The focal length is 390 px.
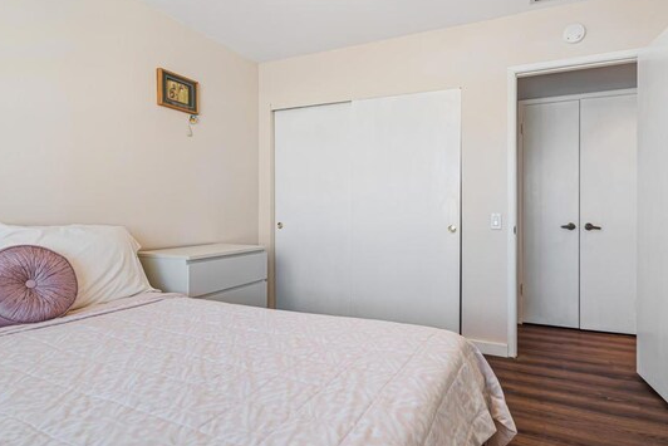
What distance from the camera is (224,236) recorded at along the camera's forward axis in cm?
331

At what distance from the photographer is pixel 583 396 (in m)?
2.18

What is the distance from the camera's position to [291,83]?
3.53 metres

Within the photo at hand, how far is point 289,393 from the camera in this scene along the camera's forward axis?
93 cm

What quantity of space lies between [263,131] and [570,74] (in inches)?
105

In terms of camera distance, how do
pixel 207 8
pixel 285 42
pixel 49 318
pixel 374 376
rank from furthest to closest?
pixel 285 42 → pixel 207 8 → pixel 49 318 → pixel 374 376

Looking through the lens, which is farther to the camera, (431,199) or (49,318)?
(431,199)

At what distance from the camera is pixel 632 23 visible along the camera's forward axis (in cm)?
240

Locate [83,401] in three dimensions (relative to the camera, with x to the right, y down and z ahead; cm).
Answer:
(-57, 41, 90)

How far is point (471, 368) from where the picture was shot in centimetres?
128

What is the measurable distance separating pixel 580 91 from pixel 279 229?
10.1 feet

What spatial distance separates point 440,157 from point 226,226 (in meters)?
1.85

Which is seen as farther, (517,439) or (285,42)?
(285,42)

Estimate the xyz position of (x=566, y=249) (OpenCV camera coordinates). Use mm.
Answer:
(2255, 253, 3665)

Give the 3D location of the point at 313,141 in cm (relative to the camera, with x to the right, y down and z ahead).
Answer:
(-18, -74, 348)

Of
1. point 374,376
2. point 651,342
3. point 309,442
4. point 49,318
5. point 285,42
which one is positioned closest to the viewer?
point 309,442

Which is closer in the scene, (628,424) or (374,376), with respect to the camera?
(374,376)

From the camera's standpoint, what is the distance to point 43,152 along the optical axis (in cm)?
208

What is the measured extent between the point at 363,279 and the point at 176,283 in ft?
4.95

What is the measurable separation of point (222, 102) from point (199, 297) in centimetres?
169

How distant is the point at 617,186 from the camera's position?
346cm

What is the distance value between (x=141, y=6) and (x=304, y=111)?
1.43 meters

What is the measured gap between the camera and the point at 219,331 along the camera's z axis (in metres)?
1.44
